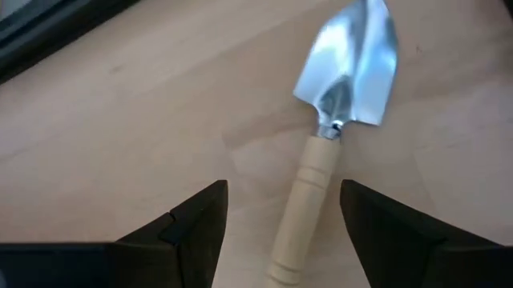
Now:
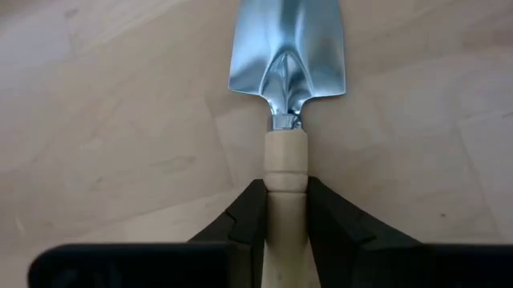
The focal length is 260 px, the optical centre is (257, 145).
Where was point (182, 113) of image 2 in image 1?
[205, 147]
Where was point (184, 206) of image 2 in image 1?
hidden
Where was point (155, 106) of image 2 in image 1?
[183, 141]
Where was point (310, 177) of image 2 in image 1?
on the gripper
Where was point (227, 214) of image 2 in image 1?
on the gripper
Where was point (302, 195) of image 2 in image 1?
on the gripper
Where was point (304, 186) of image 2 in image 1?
on the gripper
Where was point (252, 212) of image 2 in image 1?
on the gripper
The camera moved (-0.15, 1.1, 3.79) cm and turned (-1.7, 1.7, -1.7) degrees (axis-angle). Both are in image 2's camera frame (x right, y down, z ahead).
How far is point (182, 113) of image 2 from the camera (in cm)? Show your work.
Match in image 1: (205, 147)
Lens distortion: small
Without the rotation = (205, 147) rotated by (1.7, -1.7, 1.7) degrees = (197, 138)
Disparity in y = 138 - 113 = 25 px
Pixels from centre = 138 - 145 = -7 px
Depth = (focal length · move down - pixels from centre · move ahead) / disparity = (260 · 1.1 - (-7) · 3.79) / 25 = (286 - (-26.53)) / 25 = 312.53 / 25 = 12.5 cm
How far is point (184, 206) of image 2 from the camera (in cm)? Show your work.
Match in image 1: hidden, so can't triangulate
Depth ≈ 12.4 cm
